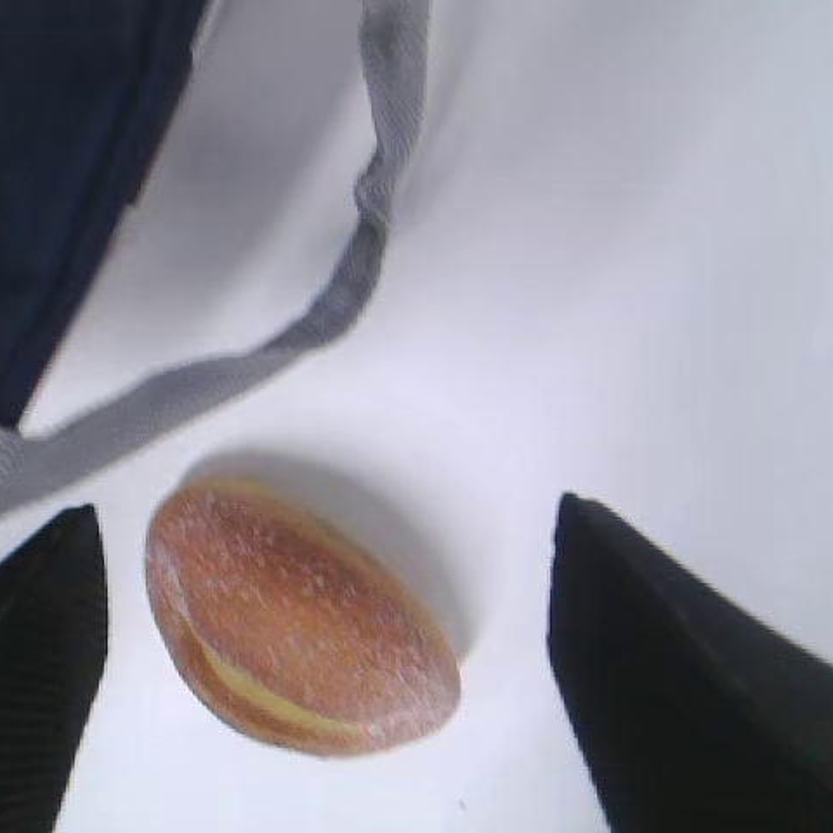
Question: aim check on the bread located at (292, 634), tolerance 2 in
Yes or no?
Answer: No.

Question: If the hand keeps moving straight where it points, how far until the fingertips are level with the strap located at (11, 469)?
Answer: ~0.021 m.

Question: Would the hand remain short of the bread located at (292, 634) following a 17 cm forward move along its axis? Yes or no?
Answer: No.

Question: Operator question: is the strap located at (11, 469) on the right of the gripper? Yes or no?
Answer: No.

